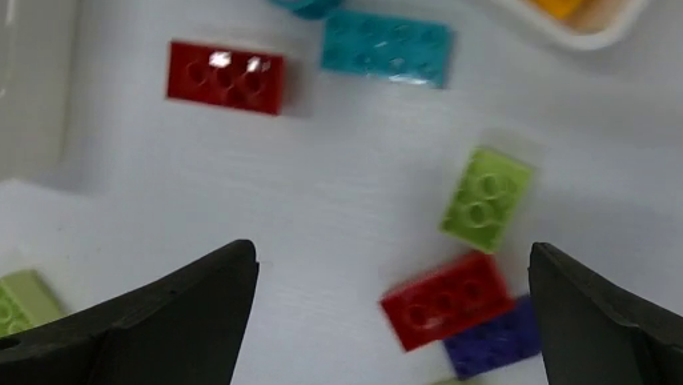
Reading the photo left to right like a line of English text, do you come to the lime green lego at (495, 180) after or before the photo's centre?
After.
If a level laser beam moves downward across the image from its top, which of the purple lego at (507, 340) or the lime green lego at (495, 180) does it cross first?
The lime green lego.
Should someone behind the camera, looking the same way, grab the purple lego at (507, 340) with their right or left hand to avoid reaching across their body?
Right.
